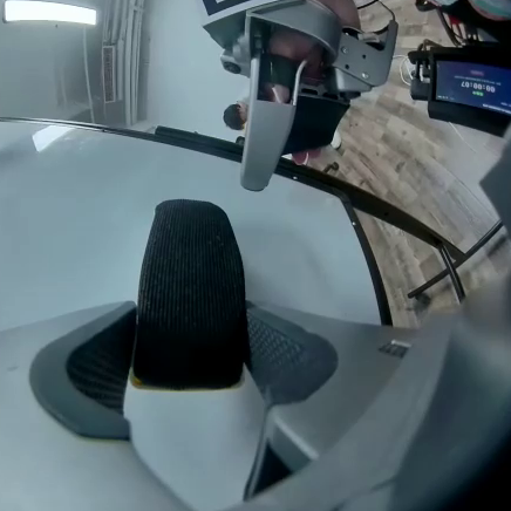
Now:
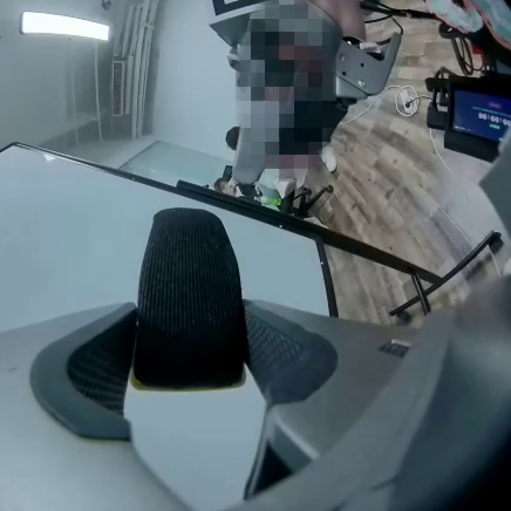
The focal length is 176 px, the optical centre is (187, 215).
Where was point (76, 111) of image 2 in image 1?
[67, 100]
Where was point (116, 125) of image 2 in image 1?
[109, 112]
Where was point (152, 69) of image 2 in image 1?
[144, 53]
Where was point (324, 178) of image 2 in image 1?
[328, 156]
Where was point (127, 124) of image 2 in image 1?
[120, 111]
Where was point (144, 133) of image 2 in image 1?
[139, 119]
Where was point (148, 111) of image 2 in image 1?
[142, 97]
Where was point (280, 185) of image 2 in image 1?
hidden
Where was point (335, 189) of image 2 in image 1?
[341, 166]
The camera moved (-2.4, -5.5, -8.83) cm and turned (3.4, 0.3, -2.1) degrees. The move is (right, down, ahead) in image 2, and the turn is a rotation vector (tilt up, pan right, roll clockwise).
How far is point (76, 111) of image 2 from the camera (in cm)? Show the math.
In image 1: (67, 100)
Lens distortion: too large to triangulate
Depth by eye ≈ 224.0 cm
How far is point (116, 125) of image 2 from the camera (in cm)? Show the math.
In image 1: (109, 112)
Lens distortion: too large to triangulate
Depth by eye ≈ 297.6 cm
